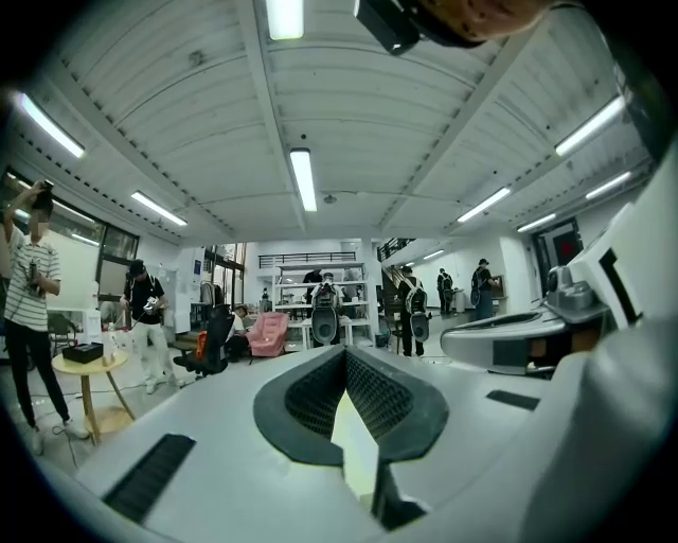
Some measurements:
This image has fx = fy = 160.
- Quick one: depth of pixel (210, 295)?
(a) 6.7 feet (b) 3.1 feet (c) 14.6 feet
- c
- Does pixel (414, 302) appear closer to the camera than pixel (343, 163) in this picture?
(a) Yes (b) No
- b
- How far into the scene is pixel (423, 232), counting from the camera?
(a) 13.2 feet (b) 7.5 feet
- a
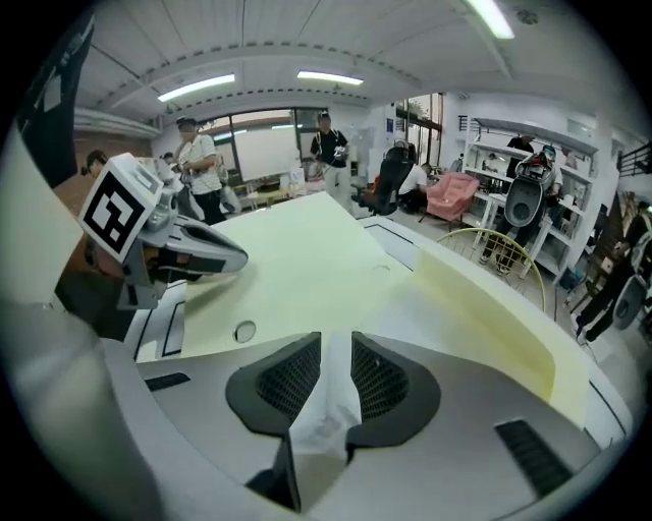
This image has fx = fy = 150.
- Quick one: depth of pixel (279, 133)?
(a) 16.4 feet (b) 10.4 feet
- b
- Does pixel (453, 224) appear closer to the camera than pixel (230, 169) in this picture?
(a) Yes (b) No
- a
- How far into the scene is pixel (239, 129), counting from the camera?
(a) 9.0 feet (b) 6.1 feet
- a
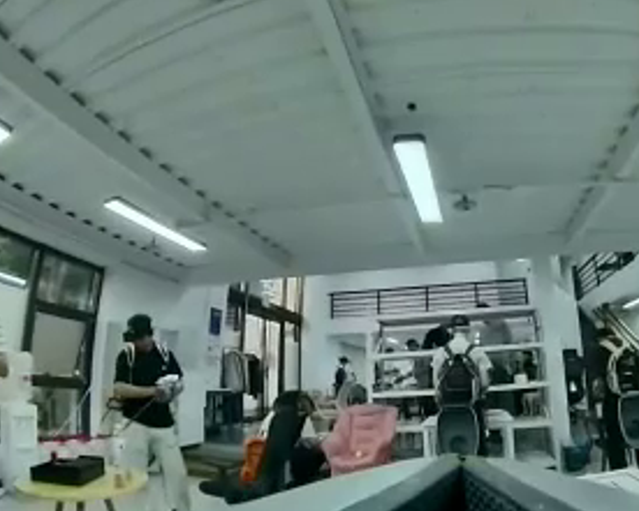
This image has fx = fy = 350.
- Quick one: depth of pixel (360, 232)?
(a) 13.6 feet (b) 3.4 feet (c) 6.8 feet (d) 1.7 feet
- a
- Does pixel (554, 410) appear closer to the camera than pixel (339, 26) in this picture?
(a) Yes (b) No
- b
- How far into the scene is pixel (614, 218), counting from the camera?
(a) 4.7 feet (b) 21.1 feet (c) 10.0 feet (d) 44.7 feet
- c
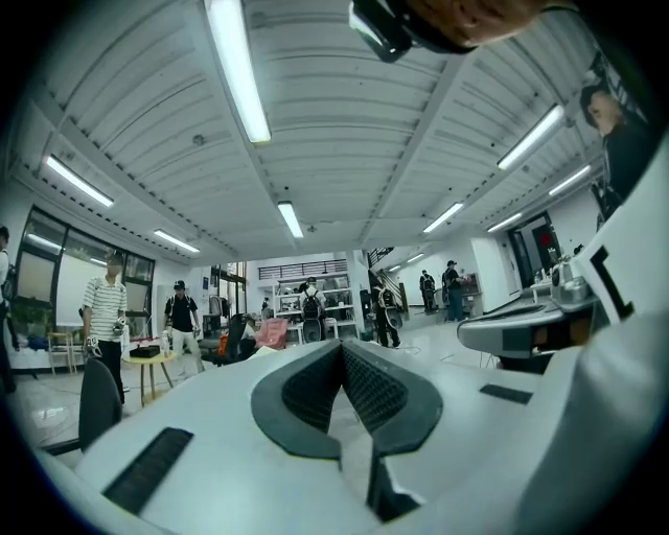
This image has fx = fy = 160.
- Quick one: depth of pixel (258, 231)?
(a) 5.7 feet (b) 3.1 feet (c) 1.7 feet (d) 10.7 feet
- d
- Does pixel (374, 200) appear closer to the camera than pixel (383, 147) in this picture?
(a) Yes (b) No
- b
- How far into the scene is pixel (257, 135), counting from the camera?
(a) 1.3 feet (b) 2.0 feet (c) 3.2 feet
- c
